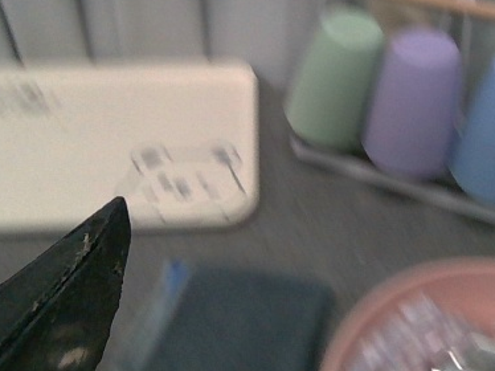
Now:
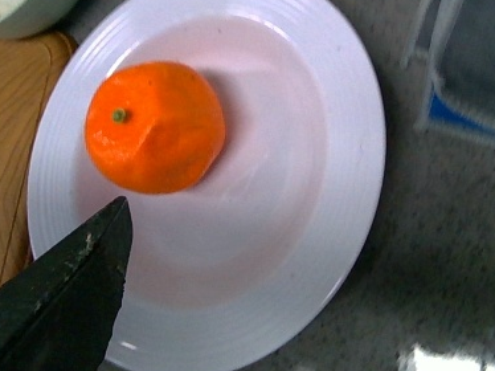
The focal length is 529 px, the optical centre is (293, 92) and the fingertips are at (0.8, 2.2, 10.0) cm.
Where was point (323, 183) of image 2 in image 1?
out of view
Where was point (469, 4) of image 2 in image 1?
[165, 340]
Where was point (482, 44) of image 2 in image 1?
[169, 370]
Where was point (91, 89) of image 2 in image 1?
out of view
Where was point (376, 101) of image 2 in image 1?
out of view
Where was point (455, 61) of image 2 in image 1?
out of view
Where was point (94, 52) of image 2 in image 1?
out of view
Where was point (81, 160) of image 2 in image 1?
out of view
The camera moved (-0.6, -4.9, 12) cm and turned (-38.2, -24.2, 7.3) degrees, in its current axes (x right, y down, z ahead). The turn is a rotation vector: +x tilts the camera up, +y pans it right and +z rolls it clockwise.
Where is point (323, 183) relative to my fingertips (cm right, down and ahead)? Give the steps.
In image 1: out of view, so can't triangulate
Depth ~ 24.9 cm
Right of the camera = (x - centre x) * depth / focal length = (323 - 293) * 24.9 / 529 = 1.4 cm
Down from the camera = (y - centre y) * depth / focal length = (183 - 92) * 24.9 / 529 = 4.3 cm
From the fingertips = (right, down, depth) - fingertips = (1.4, 4.3, 24.9) - (0.8, 2.2, 10.0) = (0.6, 2.1, 14.9) cm
Would closing now pinch that exact spot? no
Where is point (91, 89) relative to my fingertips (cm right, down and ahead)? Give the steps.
In image 1: out of view, so can't triangulate
Depth ~ 32.2 cm
Right of the camera = (x - centre x) * depth / focal length = (91 - 293) * 32.2 / 529 = -12.3 cm
Down from the camera = (y - centre y) * depth / focal length = (89 - 92) * 32.2 / 529 = -0.2 cm
From the fingertips = (right, down, depth) - fingertips = (-12.3, -0.2, 32.2) - (0.8, 2.2, 10.0) = (-13.1, -2.4, 22.2) cm
Would closing now pinch that exact spot? no
